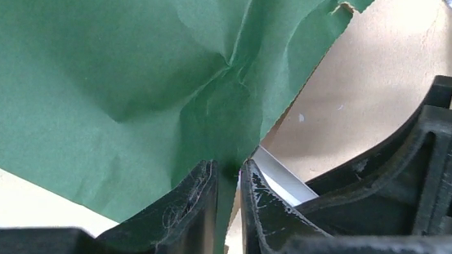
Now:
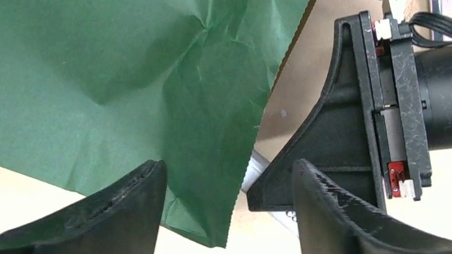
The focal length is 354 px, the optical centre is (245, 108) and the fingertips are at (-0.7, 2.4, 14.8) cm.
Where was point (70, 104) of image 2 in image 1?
[87, 118]
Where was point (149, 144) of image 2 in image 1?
[161, 165]
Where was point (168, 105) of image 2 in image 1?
[182, 131]
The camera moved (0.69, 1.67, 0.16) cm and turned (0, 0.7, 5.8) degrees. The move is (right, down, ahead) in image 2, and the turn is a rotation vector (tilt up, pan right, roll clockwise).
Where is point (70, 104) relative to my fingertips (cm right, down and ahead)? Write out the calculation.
Same point in image 1: (87, 118)
Lens distortion: small
With the camera's turn undone = (87, 118) rotated by (0, -0.7, -5.8) degrees = (84, 134)
Disparity in y = 134 - 104 = 30 px
Pixels from centre = 134 - 108 = 26 px
Depth = (focal length * move down - pixels from centre * move ahead) / disparity = (354 * 1.67 - 26 * 0.16) / 30 = (591.18 - 4.16) / 30 = 587.02 / 30 = 19.6 cm
Right of the camera = (x - centre x) * depth / focal length = (70 - 245) * 19.6 / 354 = -9.7 cm
Down from the camera = (y - centre y) * depth / focal length = (104 - 108) * 19.6 / 354 = -0.2 cm
From the fingertips = (right, down, depth) - fingertips = (-9.7, -0.2, 19.6) - (-0.7, 2.4, 14.8) = (-9.0, -2.6, 4.8) cm
Between the fingers? no
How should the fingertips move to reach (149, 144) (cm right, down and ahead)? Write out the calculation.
Same point in image 1: (161, 165)
Lens distortion: small
With the camera's turn undone = (161, 165) rotated by (0, -0.7, -5.8) degrees = (163, 174)
Disparity in y = 174 - 144 = 30 px
Pixels from centre = 174 - 108 = 66 px
Depth = (focal length * move down - pixels from centre * move ahead) / disparity = (354 * 1.67 - 66 * 0.16) / 30 = (591.18 - 10.56) / 30 = 580.62 / 30 = 19.4 cm
Right of the camera = (x - centre x) * depth / focal length = (149 - 245) * 19.4 / 354 = -5.3 cm
Down from the camera = (y - centre y) * depth / focal length = (144 - 108) * 19.4 / 354 = 2.0 cm
From the fingertips = (right, down, depth) - fingertips = (-5.3, 2.0, 19.4) - (-0.7, 2.4, 14.8) = (-4.6, -0.4, 4.6) cm
Between the fingers? no
